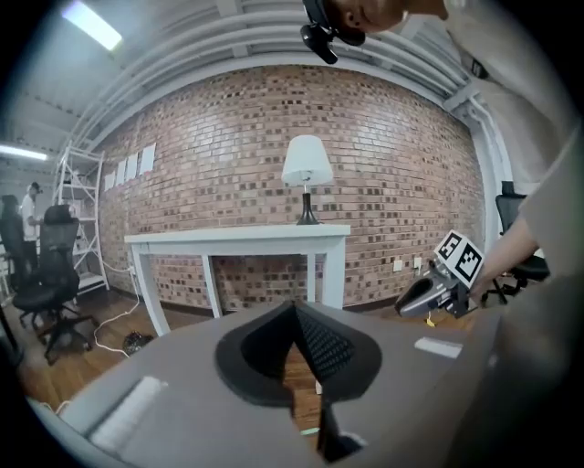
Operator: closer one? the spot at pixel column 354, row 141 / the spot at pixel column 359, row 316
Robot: Going with the spot at pixel column 359, row 316.
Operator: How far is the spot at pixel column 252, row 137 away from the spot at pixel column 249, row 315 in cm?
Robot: Best guess: 114.7 centimetres.
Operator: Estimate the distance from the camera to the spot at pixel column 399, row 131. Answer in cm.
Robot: Its depth is about 89.6 centimetres.
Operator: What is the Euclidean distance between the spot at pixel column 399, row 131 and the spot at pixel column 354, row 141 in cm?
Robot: About 55.4 centimetres apart.
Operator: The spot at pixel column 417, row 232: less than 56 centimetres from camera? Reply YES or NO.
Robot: NO.
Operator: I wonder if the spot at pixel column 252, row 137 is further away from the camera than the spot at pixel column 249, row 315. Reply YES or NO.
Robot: YES.
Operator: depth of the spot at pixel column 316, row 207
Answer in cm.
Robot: The spot at pixel column 316, row 207 sits about 93.6 centimetres away.
